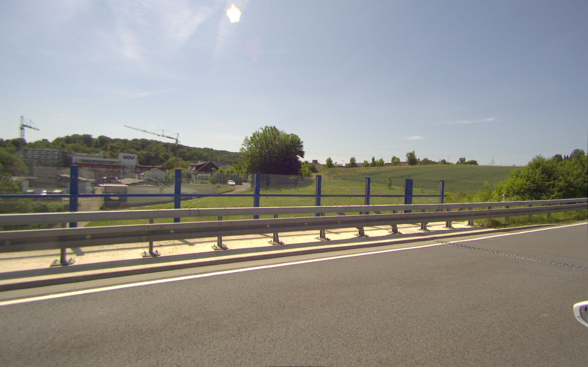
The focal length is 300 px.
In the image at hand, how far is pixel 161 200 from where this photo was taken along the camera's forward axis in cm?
7068

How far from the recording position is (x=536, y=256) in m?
6.37

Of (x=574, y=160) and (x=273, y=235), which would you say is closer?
(x=273, y=235)

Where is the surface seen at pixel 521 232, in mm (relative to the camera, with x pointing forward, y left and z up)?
(9799, -7309, -1459)

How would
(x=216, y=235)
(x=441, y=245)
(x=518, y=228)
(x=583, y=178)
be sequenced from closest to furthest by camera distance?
(x=216, y=235) → (x=441, y=245) → (x=518, y=228) → (x=583, y=178)

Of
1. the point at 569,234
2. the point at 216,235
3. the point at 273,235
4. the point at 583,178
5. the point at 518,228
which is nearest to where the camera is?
the point at 216,235

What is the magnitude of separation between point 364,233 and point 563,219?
37.7ft

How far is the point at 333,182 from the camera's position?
254 ft

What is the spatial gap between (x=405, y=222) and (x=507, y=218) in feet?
15.8

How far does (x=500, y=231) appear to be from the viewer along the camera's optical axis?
987 centimetres

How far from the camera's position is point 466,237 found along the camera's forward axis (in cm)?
859

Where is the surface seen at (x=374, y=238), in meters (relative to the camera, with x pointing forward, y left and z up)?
(7.66, -2.00, -1.30)

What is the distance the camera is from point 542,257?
6329 millimetres

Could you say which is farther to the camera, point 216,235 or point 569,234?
point 569,234

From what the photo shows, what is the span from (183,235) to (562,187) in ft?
166

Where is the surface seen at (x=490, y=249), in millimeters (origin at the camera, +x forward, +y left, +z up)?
(7091, -4574, -1448)

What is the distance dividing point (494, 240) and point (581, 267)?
2680 mm

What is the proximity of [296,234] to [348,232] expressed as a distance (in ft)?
5.13

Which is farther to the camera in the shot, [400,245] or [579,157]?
[579,157]

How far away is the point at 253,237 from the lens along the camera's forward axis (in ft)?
23.6

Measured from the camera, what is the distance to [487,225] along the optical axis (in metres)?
10.4

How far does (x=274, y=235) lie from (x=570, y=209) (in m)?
17.6

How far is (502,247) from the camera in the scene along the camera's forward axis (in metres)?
7.21
